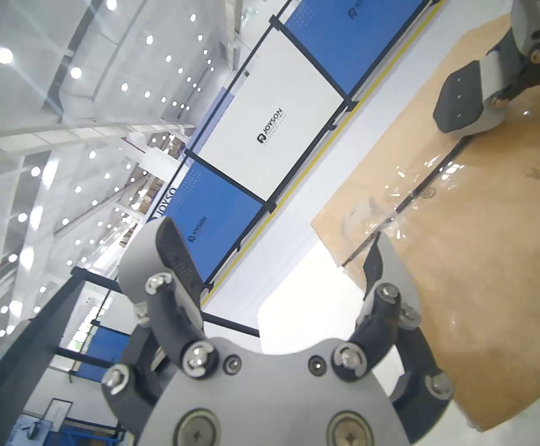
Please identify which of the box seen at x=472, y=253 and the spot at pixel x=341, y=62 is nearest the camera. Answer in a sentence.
That's the box seen at x=472, y=253.
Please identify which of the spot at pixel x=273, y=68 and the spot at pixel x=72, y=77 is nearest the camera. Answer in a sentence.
That's the spot at pixel x=273, y=68.
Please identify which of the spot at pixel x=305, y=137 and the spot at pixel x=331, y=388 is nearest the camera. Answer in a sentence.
That's the spot at pixel x=331, y=388.
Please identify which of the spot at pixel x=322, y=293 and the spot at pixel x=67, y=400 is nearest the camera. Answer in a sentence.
That's the spot at pixel x=322, y=293.
